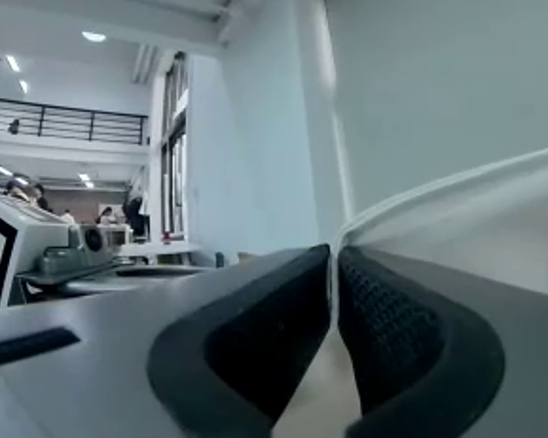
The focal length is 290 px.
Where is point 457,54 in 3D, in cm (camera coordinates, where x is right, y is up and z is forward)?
(65.0, 55.1, 75.5)

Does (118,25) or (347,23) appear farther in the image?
(118,25)

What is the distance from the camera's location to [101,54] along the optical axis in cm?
534.1

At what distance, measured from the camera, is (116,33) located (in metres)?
1.82

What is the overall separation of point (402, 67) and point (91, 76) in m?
7.17

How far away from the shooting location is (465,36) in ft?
2.33

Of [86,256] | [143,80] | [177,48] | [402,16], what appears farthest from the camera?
[143,80]

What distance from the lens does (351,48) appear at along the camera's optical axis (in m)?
1.20

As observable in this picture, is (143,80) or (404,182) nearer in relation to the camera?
(404,182)

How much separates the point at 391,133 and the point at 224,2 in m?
1.76

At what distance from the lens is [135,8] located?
1770mm

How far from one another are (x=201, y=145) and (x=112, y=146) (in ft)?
14.97

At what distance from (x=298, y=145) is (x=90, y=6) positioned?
191.8 cm

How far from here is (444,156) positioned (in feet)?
2.96

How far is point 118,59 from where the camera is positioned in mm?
5615

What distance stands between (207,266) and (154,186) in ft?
12.44

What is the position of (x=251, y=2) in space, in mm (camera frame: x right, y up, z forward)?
(-227, 1442, 1608)

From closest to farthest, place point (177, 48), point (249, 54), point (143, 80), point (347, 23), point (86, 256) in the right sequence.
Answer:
point (86, 256), point (347, 23), point (249, 54), point (177, 48), point (143, 80)

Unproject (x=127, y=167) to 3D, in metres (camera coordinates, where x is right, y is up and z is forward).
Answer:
(-3.478, 1.021, 6.686)

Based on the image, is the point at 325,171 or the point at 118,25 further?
the point at 118,25

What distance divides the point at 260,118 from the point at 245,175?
1.328 feet

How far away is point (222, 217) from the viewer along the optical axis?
91.04 inches

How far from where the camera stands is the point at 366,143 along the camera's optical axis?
1217 mm
